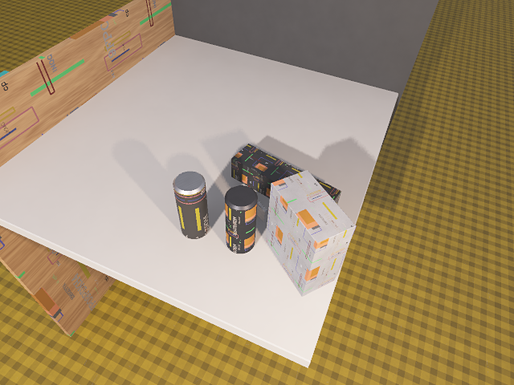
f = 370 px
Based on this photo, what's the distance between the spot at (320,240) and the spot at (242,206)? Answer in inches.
5.4 inches

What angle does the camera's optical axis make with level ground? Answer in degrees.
48°

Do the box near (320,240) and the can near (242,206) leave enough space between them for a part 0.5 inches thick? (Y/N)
Y

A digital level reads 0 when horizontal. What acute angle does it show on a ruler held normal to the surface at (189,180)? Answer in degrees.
90°

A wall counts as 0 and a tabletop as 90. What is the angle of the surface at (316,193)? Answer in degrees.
90°

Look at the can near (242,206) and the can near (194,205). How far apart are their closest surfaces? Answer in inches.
1.5 inches

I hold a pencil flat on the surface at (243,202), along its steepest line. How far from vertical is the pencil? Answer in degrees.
88°

